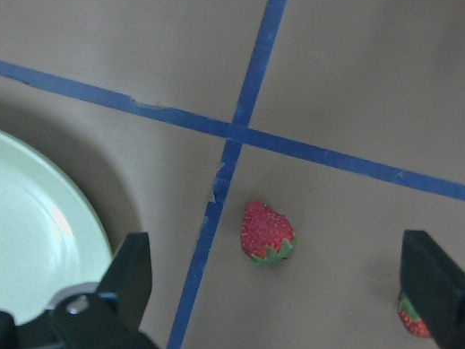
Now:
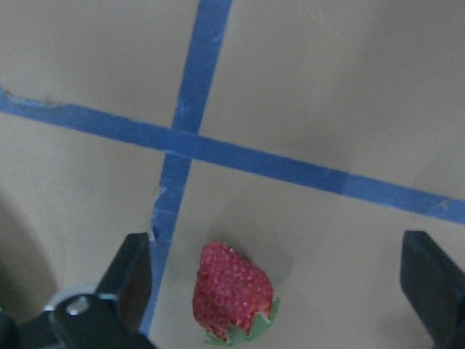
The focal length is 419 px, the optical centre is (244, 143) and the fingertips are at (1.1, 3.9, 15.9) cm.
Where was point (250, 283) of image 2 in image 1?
[279, 222]
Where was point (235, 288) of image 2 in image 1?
[269, 224]
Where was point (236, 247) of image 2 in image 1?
[268, 204]
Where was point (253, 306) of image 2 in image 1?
[281, 235]
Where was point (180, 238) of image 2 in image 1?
[230, 199]
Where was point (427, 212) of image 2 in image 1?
[390, 179]
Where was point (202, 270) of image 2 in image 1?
[246, 216]
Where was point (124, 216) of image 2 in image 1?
[194, 183]
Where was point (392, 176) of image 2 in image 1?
[367, 155]
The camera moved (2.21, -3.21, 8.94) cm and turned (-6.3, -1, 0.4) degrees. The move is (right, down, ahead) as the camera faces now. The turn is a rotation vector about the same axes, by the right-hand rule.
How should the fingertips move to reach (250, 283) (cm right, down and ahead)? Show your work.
In image 1: (279, 222)
Lens distortion: small
With the camera's turn undone = (279, 222) rotated by (6.3, 1, -0.4) degrees = (286, 175)
Disparity in y = 175 - 283 = -108 px
Pixels from centre = 175 - 143 = 32 px
Depth = (focal length × move down - pixels from centre × move ahead) / disparity = (419 × (-3.21) - 32 × 8.94) / (-108) = (-1344.99 - 286.08) / (-108) = -1631.07 / (-108) = 15.1 cm
Right of the camera = (x - centre x) × depth / focal length = (250 - 244) × 15.1 / 419 = 0.2 cm
Down from the camera = (y - centre y) × depth / focal length = (283 - 143) × 15.1 / 419 = 5.0 cm
Offset = (right, down, depth) - fingertips = (0.2, 5.0, 15.1) - (1.1, 3.9, 15.9) = (-0.9, 1.1, -0.8) cm
Would closing now pinch that exact spot? yes
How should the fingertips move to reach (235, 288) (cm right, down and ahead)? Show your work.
In image 1: (269, 224)
Lens distortion: small
With the camera's turn undone = (269, 224) rotated by (6.3, 1, -0.4) degrees = (276, 177)
Disparity in y = 177 - 288 = -111 px
Pixels from centre = 177 - 143 = 34 px
Depth = (focal length × move down - pixels from centre × move ahead) / disparity = (419 × (-3.21) - 34 × 8.94) / (-111) = (-1344.99 - 303.96) / (-111) = -1648.95 / (-111) = 14.9 cm
Right of the camera = (x - centre x) × depth / focal length = (235 - 244) × 14.9 / 419 = -0.3 cm
Down from the camera = (y - centre y) × depth / focal length = (288 - 143) × 14.9 / 419 = 5.2 cm
Offset = (right, down, depth) - fingertips = (-0.3, 5.2, 14.9) - (1.1, 3.9, 15.9) = (-1.4, 1.3, -1.0) cm
Would closing now pinch that exact spot? yes
